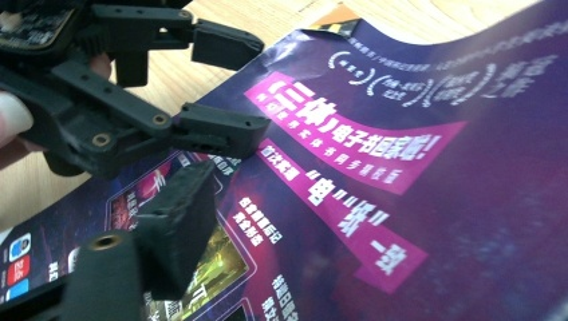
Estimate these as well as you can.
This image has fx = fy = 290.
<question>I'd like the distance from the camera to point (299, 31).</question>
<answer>0.179 m</answer>
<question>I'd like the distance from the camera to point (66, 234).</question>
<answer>0.170 m</answer>
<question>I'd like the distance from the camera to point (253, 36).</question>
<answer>0.173 m</answer>
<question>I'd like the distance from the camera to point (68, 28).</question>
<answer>0.125 m</answer>
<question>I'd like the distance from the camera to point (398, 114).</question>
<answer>0.124 m</answer>
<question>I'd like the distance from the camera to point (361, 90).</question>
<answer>0.145 m</answer>
